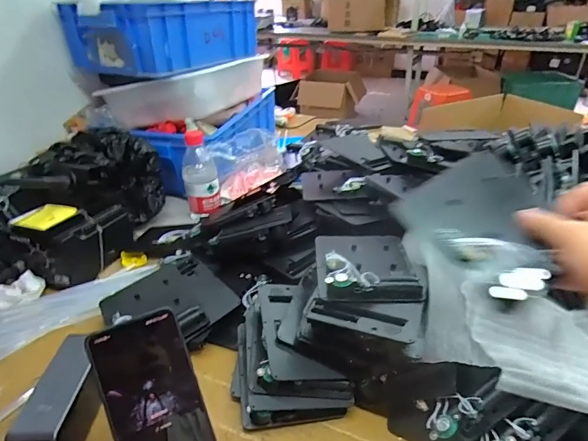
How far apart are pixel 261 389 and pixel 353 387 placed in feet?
0.321

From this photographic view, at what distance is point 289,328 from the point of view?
457 mm

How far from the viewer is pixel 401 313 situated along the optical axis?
1.327ft

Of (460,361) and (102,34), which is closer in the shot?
(460,361)

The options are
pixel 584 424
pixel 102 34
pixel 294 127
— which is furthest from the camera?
pixel 294 127

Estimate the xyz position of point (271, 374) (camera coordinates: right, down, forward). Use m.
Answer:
(-0.023, 0.157, 0.411)

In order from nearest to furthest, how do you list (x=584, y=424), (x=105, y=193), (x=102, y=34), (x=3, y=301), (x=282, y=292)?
(x=584, y=424) < (x=282, y=292) < (x=3, y=301) < (x=105, y=193) < (x=102, y=34)

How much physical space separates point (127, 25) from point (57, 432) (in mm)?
672

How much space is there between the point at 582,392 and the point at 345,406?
0.216 meters

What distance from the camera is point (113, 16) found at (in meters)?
0.754

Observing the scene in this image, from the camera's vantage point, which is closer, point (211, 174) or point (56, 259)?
point (56, 259)

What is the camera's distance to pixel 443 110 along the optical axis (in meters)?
2.595

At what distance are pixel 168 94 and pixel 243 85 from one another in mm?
189

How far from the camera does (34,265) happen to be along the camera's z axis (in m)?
0.606

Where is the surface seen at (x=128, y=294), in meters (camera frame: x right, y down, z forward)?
(-0.233, 0.103, 0.569)

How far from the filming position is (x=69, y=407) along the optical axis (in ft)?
1.294

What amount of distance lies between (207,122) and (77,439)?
2.334ft

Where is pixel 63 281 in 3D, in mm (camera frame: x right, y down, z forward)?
(-353, 93, 621)

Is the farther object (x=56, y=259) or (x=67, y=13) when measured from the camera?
(x=67, y=13)

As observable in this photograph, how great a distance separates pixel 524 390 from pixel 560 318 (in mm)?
110

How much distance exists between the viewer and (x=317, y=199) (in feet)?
2.078

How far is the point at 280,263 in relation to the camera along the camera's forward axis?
1.911 ft

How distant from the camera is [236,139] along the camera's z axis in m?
0.834
